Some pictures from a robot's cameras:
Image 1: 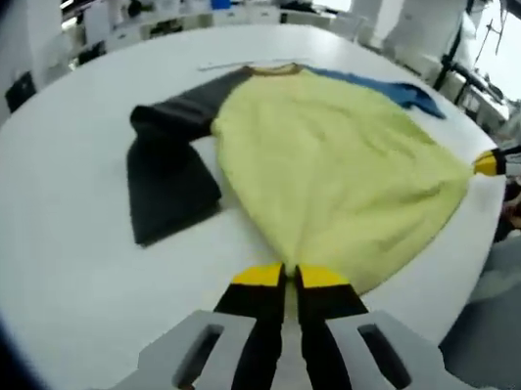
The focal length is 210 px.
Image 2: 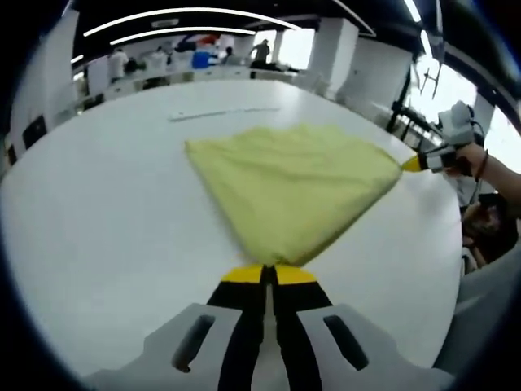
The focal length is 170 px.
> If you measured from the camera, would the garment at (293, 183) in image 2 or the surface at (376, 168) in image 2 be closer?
garment at (293, 183) in image 2
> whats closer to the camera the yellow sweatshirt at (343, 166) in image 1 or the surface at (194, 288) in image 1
surface at (194, 288) in image 1
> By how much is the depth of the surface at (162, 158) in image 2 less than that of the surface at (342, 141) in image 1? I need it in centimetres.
3.1
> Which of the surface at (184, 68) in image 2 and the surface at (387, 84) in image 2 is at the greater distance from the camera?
surface at (387, 84) in image 2
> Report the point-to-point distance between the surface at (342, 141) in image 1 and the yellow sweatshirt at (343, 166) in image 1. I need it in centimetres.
4.5
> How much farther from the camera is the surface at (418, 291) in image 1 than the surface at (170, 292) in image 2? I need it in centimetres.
3.8
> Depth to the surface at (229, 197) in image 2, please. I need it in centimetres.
16.4
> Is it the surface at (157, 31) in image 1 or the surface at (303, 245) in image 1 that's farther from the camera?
surface at (157, 31) in image 1
